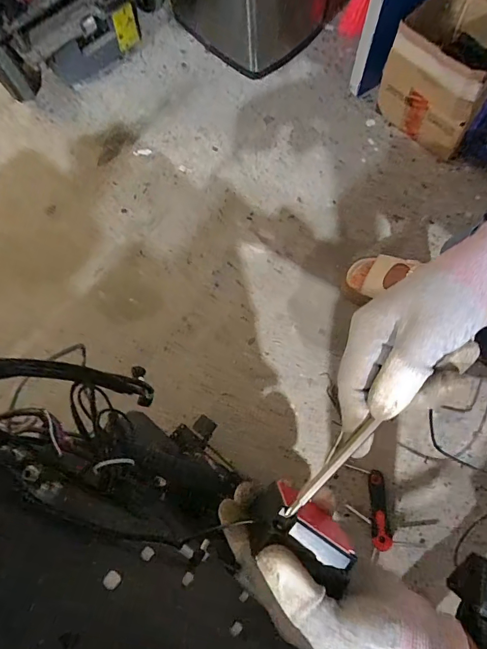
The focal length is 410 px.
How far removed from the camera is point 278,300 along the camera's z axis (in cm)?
81.8

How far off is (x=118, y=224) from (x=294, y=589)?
0.84m

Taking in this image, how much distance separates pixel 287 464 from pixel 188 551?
1.346 feet

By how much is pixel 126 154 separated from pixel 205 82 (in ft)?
0.87

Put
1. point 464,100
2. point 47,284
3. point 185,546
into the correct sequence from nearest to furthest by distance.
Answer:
1. point 185,546
2. point 464,100
3. point 47,284

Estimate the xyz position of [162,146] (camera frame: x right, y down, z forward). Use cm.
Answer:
(-17.7, -39.3, 95.6)

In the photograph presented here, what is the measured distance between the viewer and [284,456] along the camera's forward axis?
2.368 ft

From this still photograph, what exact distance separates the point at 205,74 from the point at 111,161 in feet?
1.04

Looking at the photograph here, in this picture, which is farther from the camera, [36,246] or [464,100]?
[36,246]

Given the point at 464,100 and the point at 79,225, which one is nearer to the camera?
the point at 464,100

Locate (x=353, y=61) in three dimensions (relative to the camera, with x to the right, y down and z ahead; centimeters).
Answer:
(25.3, -59.5, 95.6)

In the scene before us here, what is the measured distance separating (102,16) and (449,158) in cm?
80.6

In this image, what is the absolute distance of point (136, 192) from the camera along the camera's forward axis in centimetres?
93.0

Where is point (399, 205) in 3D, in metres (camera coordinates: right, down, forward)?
(0.330, -0.248, 0.856)

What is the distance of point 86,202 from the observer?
92.9cm

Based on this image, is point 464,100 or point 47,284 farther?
point 47,284

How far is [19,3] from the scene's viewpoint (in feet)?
2.82

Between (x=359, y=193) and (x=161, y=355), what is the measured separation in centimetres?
53.6

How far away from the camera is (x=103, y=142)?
1026 mm

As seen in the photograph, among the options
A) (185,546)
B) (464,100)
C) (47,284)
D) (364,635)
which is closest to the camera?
(364,635)

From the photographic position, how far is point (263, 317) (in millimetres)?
809

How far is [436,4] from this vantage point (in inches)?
32.03

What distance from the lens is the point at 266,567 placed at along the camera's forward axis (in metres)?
0.20
